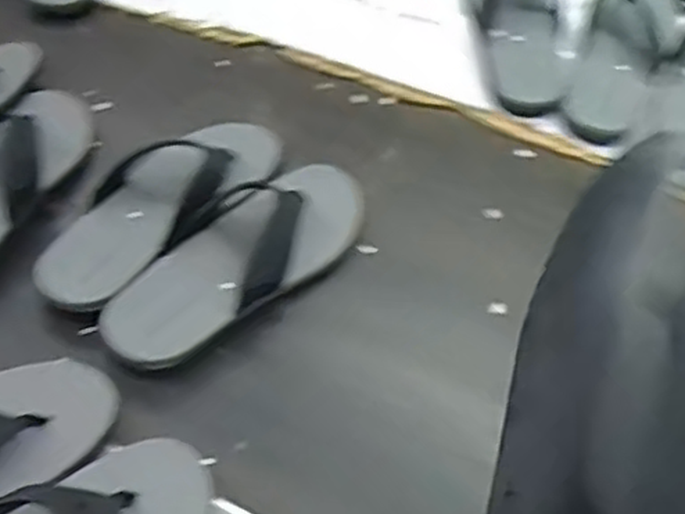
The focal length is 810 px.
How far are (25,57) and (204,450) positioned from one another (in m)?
0.499

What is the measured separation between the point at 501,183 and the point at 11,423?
0.536 metres

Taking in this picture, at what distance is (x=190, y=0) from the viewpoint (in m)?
1.116

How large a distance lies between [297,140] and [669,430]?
660mm

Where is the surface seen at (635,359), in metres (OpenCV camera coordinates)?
(0.099, 0.035, 0.280)

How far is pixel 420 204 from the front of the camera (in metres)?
0.824

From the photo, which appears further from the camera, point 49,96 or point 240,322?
point 49,96

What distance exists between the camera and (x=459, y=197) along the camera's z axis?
2.752ft

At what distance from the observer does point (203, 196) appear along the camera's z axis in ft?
2.337

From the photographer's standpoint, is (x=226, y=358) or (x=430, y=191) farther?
(x=430, y=191)

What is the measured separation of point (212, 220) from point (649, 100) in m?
0.553

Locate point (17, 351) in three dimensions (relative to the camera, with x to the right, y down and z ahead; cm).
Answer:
(-26.9, 7.8, 65.4)

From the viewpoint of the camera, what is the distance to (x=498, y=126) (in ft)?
2.991

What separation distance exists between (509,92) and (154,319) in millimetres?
511

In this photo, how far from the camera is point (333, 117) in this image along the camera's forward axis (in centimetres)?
90.3

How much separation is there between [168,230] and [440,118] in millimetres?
360

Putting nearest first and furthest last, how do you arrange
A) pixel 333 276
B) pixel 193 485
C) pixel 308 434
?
pixel 193 485
pixel 308 434
pixel 333 276

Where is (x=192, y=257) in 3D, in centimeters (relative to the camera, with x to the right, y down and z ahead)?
(-13.0, 0.0, 69.3)

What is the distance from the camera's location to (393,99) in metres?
0.934

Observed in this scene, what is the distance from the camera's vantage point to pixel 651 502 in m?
0.249

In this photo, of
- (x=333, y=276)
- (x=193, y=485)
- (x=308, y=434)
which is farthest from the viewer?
(x=333, y=276)

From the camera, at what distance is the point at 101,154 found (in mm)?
802

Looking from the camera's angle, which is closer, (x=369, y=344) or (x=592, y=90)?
(x=369, y=344)
